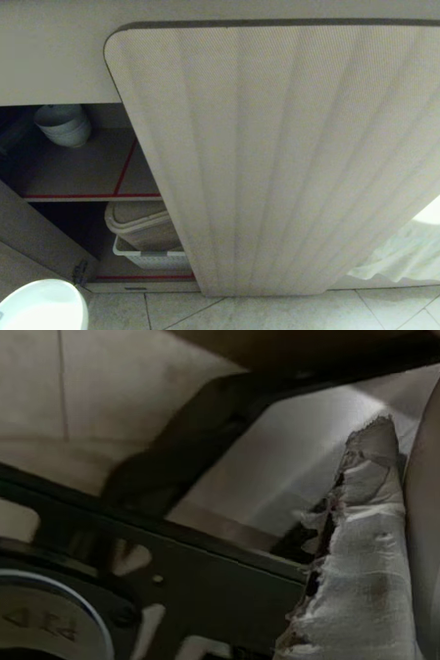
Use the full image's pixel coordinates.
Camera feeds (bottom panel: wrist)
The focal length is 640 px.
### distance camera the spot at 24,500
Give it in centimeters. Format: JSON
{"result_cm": 30.3}

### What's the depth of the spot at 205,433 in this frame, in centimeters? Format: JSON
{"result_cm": 53.3}

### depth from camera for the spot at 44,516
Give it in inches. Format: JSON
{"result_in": 12.0}

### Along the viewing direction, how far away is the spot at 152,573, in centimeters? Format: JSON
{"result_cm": 31.8}

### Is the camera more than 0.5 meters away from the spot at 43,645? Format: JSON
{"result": false}

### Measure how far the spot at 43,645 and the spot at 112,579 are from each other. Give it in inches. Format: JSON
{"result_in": 2.6}

